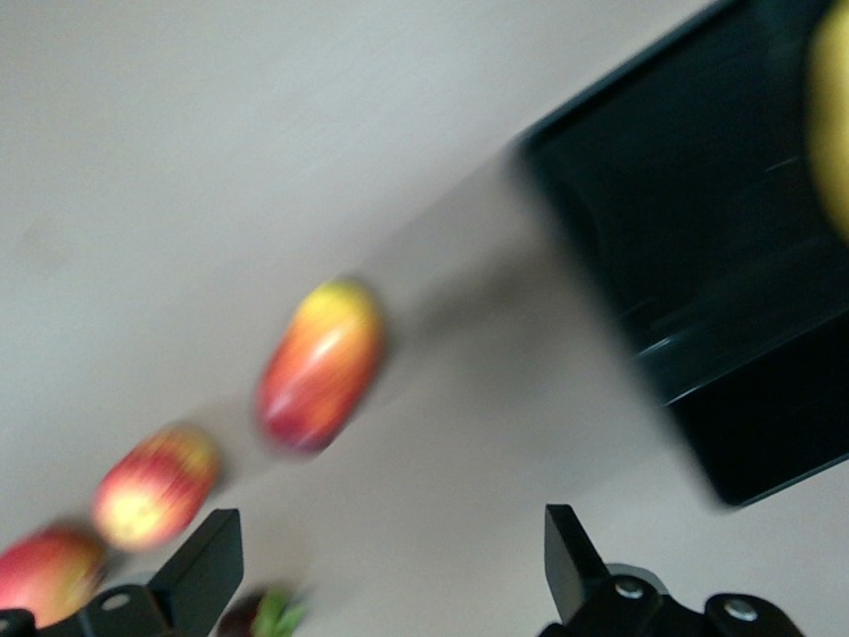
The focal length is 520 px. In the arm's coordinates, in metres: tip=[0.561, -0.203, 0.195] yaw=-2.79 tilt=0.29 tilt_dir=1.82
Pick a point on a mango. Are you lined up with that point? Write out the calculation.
Mango: pixel (321, 362)
Where the gripper would land: (421, 307)
Offset right in the picture ≈ -0.058 m
Offset up in the picture ≈ -0.016 m
Picture right, in the arm's axes = (cos(yaw), sin(yaw)) = (cos(-2.79), sin(-2.79)) = (-0.939, -0.344)
Picture up, in the arm's axes = (-sin(yaw), cos(yaw)) = (0.344, -0.939)
Move = offset right × picture right + offset up × picture up = -0.058 × (-0.939, -0.344) + (-0.016) × (0.344, -0.939) = (0.049, 0.035) m
Goal = tip + move = (0.561, -0.203) + (0.049, 0.035) = (0.610, -0.168) m
Distance to move = √(0.049² + 0.035²) = 0.060 m
Lined up (within 0.02 m)? 0.060 ≥ 0.02, so no
